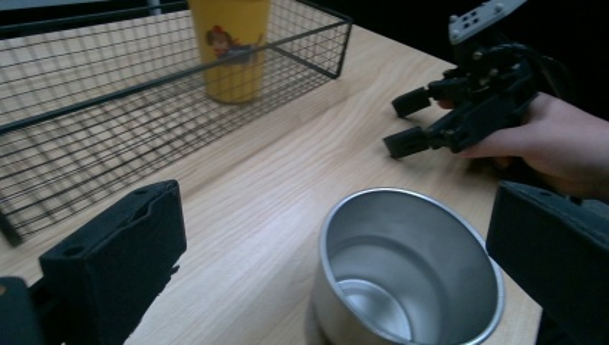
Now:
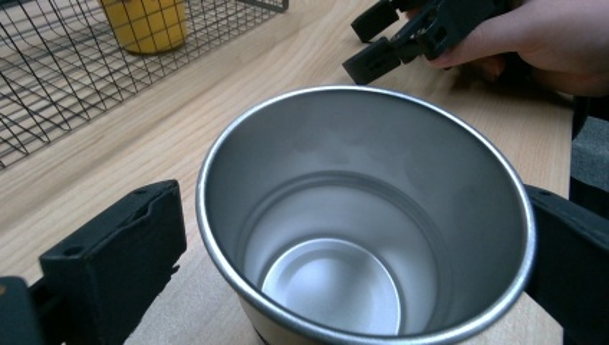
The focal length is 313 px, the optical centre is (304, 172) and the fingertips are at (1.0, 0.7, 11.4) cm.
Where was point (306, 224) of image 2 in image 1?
[351, 268]
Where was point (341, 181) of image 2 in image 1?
[385, 244]
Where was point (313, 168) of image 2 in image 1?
[368, 233]
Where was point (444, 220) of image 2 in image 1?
[451, 285]
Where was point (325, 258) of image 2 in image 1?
[360, 294]
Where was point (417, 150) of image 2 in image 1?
[438, 234]
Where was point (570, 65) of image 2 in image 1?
[561, 174]
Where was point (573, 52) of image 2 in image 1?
[562, 166]
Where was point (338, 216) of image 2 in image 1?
[374, 266]
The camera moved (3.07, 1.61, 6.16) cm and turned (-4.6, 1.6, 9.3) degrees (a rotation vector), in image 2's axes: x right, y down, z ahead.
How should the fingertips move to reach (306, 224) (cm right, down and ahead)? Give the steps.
Same point in image 1: (351, 268)
Lens distortion: small
Without the rotation = (351, 268) rotated by (4.6, -1.6, -9.3) degrees = (354, 233)
Parallax in x = 354 - 306 = 48 px
Pixels from centre = 354 - 304 = 50 px
Depth = (focal length * move right - pixels from centre * move ahead) / parallax = (313 * 3.07 - 50 * 6.16) / 48 = (960.91 - 308) / 48 = 652.91 / 48 = 13.6 cm
Right of the camera = (x - centre x) * depth / focal length = (306 - 304) * 13.6 / 313 = 0.1 cm
Down from the camera = (y - centre y) * depth / focal length = (224 - 172) * 13.6 / 313 = 2.3 cm
Offset = (right, down, depth) - fingertips = (0.1, 2.3, 13.6) - (1.0, 0.7, 11.4) = (-0.9, 1.6, 2.2) cm
Between the fingers? no
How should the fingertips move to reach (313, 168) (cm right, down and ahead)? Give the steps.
Same point in image 1: (368, 233)
Lens distortion: small
Without the rotation = (368, 233) rotated by (4.6, -1.6, -9.3) degrees = (365, 197)
Parallax in x = 365 - 313 = 52 px
Pixels from centre = 365 - 304 = 61 px
Depth = (focal length * move right - pixels from centre * move ahead) / parallax = (313 * 3.07 - 61 * 6.16) / 52 = (960.91 - 375.76) / 52 = 585.15 / 52 = 11.3 cm
Right of the camera = (x - centre x) * depth / focal length = (313 - 304) * 11.3 / 313 = 0.3 cm
Down from the camera = (y - centre y) * depth / focal length = (168 - 172) * 11.3 / 313 = -0.1 cm
Offset = (right, down, depth) - fingertips = (0.3, -0.1, 11.3) - (1.0, 0.7, 11.4) = (-0.7, -0.8, -0.1) cm
Between the fingers? yes
